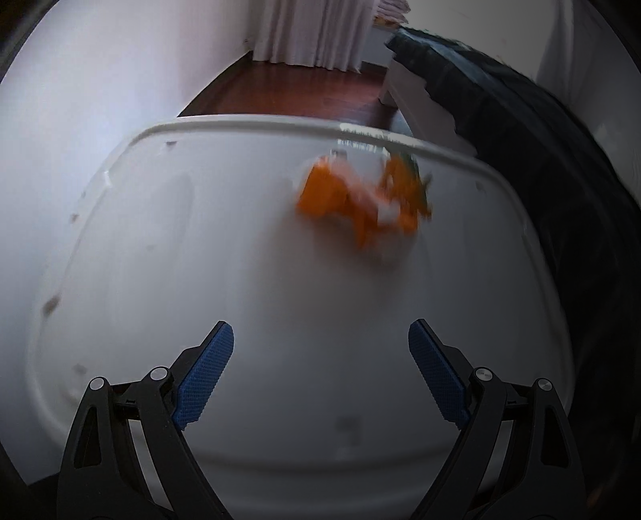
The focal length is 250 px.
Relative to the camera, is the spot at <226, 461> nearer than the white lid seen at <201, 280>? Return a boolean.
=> true
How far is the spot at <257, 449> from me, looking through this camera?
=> 12.0 centimeters
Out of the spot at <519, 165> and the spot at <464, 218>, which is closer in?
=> the spot at <464, 218>
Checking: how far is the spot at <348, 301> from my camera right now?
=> 18.6 centimeters
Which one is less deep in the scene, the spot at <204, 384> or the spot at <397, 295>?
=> the spot at <204, 384>
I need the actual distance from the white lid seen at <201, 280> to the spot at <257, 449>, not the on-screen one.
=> 13.0 centimeters
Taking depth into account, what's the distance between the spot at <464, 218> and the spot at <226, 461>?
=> 33.4 centimeters
